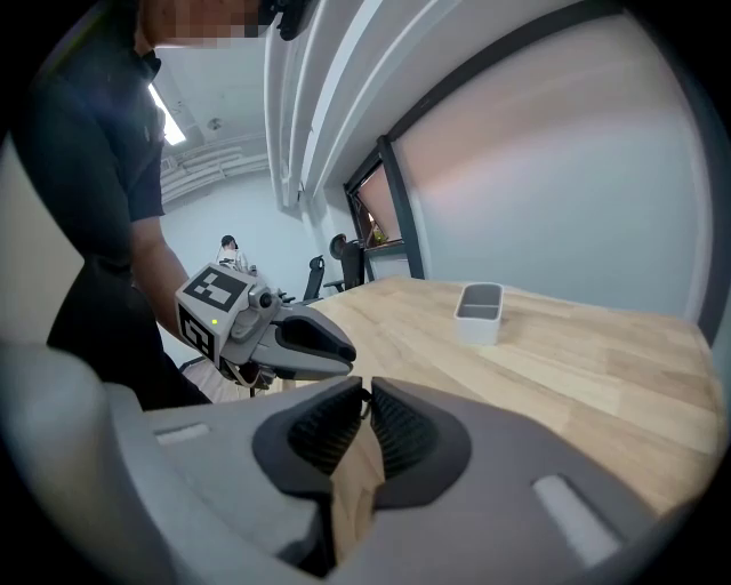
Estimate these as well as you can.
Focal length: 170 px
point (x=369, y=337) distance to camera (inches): 19
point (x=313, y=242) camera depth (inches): 99
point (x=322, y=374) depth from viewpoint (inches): 6
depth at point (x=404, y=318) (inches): 21
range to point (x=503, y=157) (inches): 22
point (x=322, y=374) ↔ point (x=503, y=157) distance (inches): 42
